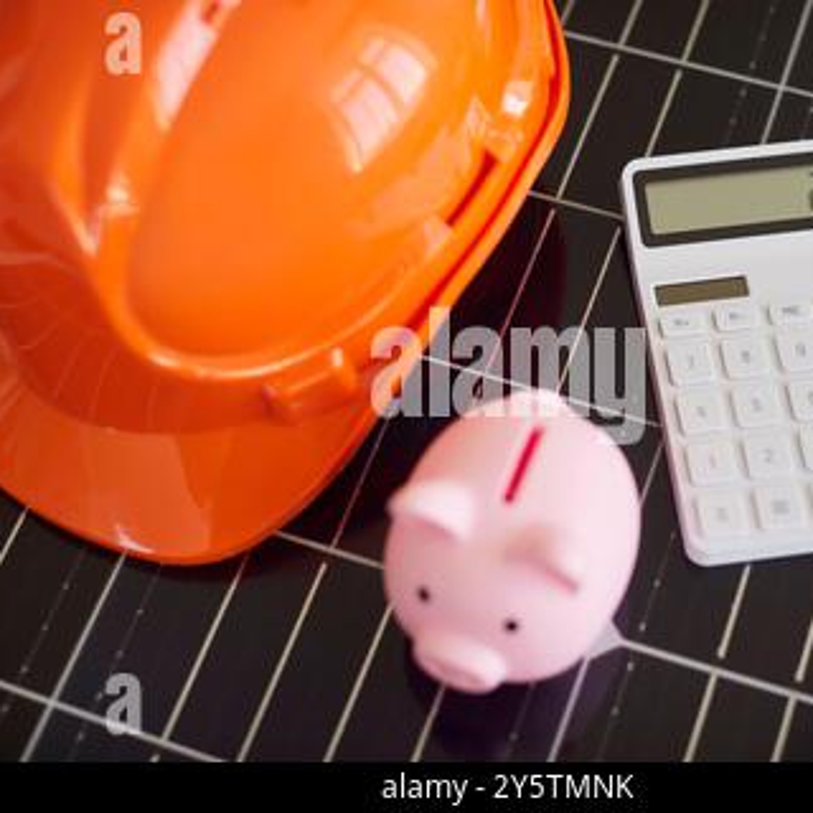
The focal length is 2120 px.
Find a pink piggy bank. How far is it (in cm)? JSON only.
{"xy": [511, 542], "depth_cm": 63.6}
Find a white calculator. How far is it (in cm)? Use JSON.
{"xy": [796, 349], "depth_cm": 73.8}
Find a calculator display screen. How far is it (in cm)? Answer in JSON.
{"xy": [765, 196], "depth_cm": 76.6}
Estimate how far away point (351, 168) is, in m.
0.678
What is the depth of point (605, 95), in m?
0.814
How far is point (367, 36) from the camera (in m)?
0.681
